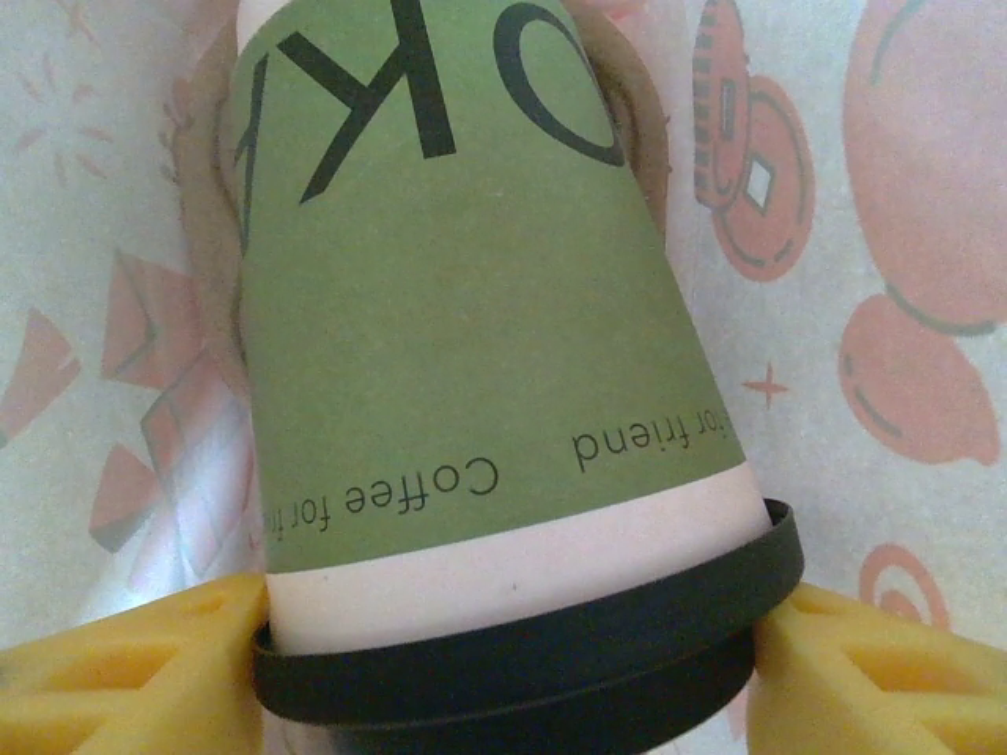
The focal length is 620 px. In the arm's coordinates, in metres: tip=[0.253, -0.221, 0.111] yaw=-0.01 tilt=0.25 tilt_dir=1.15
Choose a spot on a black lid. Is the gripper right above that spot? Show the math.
Black lid: at (535, 645)
Going straight down, the gripper lands at: (503, 607)
Error right in the picture: about 0.001 m
Error up in the picture: about 0.013 m (measured parallel to the ground, though from here the point appears below the landing spot)
Picture right, in the arm's axes = (cos(yaw), sin(yaw)) = (cos(-0.01), sin(-0.01)) = (1.000, -0.010)
Picture up, in the arm's axes = (-sin(yaw), cos(yaw)) = (0.010, 1.000)
Move = error right * picture right + error up * picture up = 0.001 * (1.000, -0.010) + 0.013 * (0.010, 1.000) = (0.001, 0.013) m
Goal = tip + move = (0.253, -0.221) + (0.001, 0.013) = (0.254, -0.208) m
Length of the move = sqrt(0.001^2 + 0.013^2) = 0.013 m
Lined up (within 0.02 m)? 0.013 < 0.02, so yes
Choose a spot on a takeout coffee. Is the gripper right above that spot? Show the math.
Takeout coffee: at (474, 315)
Going straight down, the gripper lands at: (503, 607)
Error right in the picture: about -0.003 m
Error up in the picture: about 0.046 m
Picture right, in the arm's axes = (cos(yaw), sin(yaw)) = (cos(-0.01), sin(-0.01)) = (1.000, -0.010)
Picture up, in the arm's axes = (-sin(yaw), cos(yaw)) = (0.010, 1.000)
Move = error right * picture right + error up * picture up = -0.003 * (1.000, -0.010) + 0.046 * (0.010, 1.000) = (-0.003, 0.046) m
Goal = tip + move = (0.253, -0.221) + (-0.003, 0.046) = (0.250, -0.175) m
Length of the move = sqrt((-0.003)^2 + 0.046^2) = 0.046 m
Lined up (within 0.02 m)? 0.046 >= 0.02, so no
